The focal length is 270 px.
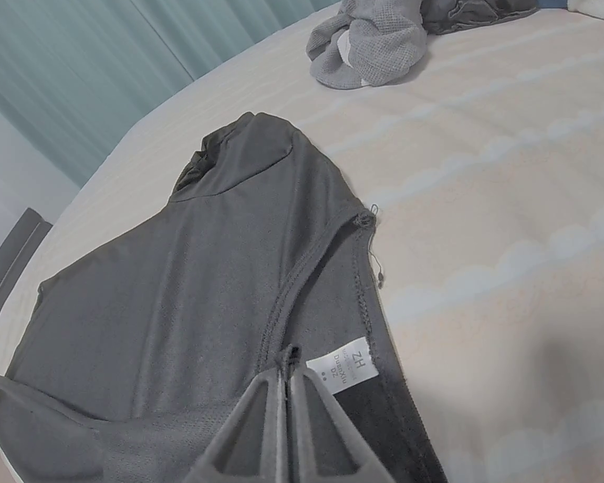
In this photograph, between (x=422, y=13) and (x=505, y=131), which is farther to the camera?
(x=422, y=13)

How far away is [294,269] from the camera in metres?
0.164

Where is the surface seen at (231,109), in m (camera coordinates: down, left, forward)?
(-0.238, 0.125, 0.452)

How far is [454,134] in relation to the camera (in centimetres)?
18.1

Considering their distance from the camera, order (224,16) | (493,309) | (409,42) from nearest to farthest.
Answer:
(493,309)
(409,42)
(224,16)

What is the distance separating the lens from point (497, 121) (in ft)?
0.552

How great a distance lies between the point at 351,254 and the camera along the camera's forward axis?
160 millimetres

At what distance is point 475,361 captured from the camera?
10.1cm

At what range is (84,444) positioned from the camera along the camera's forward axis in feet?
0.434

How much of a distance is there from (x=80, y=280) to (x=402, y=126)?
45.0cm

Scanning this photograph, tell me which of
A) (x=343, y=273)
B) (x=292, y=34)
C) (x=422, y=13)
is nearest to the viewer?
(x=343, y=273)

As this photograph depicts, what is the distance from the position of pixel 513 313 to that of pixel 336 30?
1.405 feet

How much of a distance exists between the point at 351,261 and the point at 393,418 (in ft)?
0.277

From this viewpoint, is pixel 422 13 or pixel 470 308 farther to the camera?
pixel 422 13

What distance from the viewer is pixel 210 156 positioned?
327 mm

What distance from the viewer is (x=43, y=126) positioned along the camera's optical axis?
1.484 metres

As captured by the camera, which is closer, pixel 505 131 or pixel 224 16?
pixel 505 131

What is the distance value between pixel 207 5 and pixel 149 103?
731 mm

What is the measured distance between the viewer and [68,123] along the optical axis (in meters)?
1.506

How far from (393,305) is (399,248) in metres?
0.035

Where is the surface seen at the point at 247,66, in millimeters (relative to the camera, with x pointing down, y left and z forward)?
(-490, 148, 672)

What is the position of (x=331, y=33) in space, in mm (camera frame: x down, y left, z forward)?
(-318, -51, 354)

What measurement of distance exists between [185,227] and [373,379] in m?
0.226
